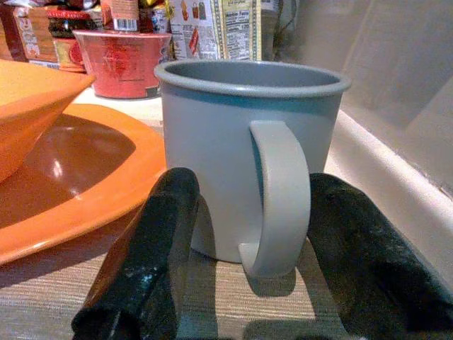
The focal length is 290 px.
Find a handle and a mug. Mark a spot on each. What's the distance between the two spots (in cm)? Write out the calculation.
Handle: at (271, 258), depth ≈ 8.1 cm
Mug: at (249, 124), depth ≈ 9.6 cm
Gap in the image plane ≈ 4.0 cm
Depth gap = 9.6 - 8.1 = 1.5 cm
Total distance = √(gap in the image plane² + depth gap²) = √(4.0² + 1.5²) = 4.3 cm
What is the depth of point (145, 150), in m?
0.21
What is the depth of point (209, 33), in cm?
37.5
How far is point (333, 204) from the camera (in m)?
0.08
